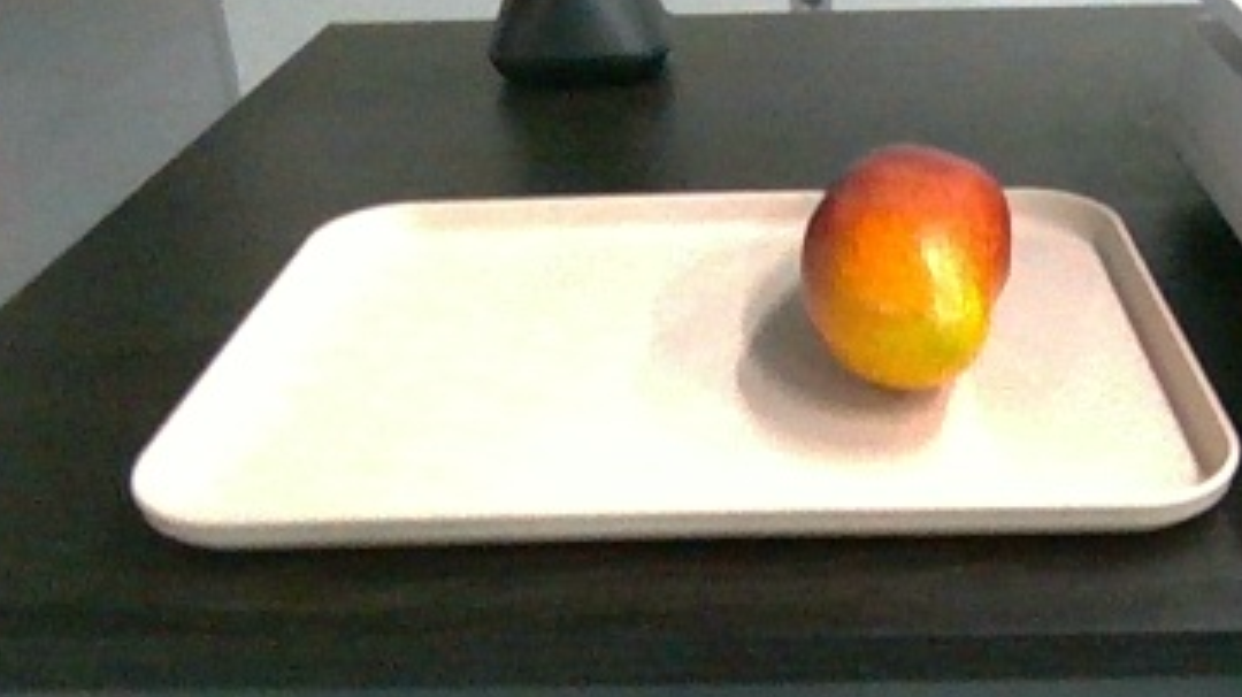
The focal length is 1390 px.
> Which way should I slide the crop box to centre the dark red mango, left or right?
Right.
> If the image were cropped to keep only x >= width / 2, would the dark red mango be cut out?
No.
